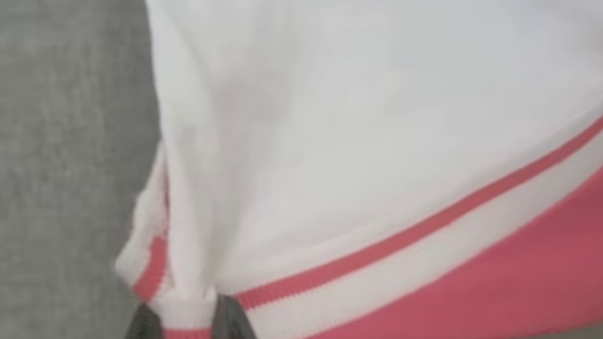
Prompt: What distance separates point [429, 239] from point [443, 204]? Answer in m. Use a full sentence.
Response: The distance of point [429, 239] from point [443, 204] is about 0.009 meters.

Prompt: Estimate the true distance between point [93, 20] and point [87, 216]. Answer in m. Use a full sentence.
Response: The real-world distance between point [93, 20] and point [87, 216] is approximately 0.045 meters.

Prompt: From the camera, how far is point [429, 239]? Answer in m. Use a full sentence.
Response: The distance from the camera to point [429, 239] is 0.140 meters.

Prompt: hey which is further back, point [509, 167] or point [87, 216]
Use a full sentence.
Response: Of point [509, 167] and point [87, 216], the one sitting further away is point [509, 167].

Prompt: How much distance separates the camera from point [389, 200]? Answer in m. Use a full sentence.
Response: Point [389, 200] lies at roughly 0.138 meters from the camera.

